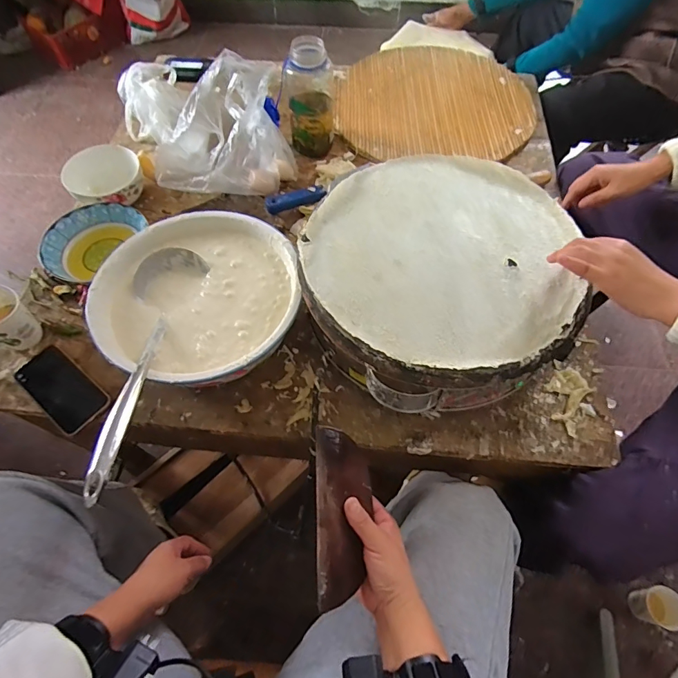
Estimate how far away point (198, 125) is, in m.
0.738
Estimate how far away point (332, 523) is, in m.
0.451
